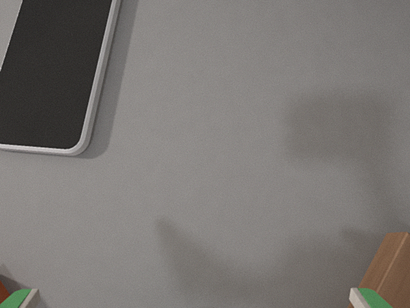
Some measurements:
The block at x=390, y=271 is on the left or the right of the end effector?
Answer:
Right, no doubt.
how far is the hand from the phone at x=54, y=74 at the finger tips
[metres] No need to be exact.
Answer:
Close to 0.16m.
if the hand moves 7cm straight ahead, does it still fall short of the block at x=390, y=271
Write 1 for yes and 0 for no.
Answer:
0
